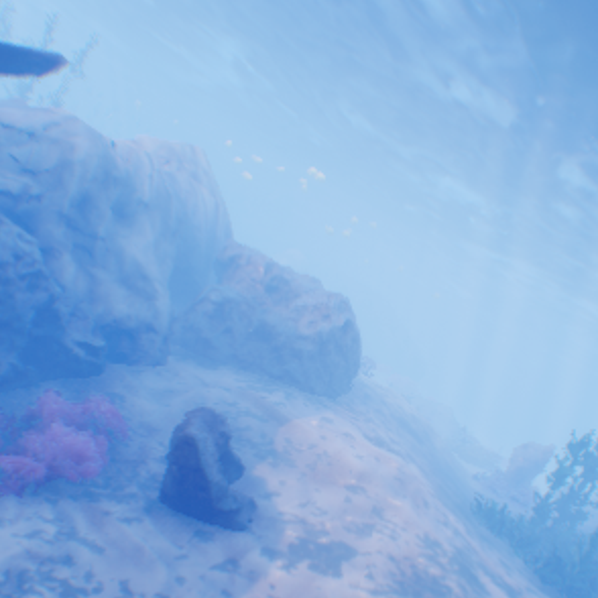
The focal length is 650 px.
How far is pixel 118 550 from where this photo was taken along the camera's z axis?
945 cm

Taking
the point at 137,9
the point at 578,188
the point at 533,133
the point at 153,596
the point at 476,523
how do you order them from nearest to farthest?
the point at 153,596 → the point at 476,523 → the point at 533,133 → the point at 578,188 → the point at 137,9

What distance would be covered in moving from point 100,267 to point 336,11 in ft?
50.0

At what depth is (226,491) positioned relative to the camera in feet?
35.3

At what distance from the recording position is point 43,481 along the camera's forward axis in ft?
35.7

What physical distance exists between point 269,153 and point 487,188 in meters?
31.7

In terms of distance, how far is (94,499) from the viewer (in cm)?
1077

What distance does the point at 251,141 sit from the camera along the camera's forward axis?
6242cm

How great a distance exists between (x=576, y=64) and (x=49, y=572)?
1875 cm

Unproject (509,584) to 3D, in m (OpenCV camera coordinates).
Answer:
(4.37, 5.93, 12.38)

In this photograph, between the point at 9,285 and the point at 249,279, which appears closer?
the point at 9,285

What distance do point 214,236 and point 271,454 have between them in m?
10.9

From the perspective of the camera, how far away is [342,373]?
62.5 feet

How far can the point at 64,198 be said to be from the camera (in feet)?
50.8

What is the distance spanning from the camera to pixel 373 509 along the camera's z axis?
11929 millimetres

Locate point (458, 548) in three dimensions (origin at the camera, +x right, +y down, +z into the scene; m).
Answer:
(3.18, 4.96, 12.04)

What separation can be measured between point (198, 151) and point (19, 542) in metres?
17.0

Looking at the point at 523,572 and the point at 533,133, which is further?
the point at 533,133

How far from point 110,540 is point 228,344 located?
831 centimetres

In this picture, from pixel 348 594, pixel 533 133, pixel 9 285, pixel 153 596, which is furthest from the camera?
pixel 533 133

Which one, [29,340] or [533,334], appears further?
[533,334]

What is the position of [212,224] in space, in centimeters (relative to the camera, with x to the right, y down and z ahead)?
(-274, -223, 2252)

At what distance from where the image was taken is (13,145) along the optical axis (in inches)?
629
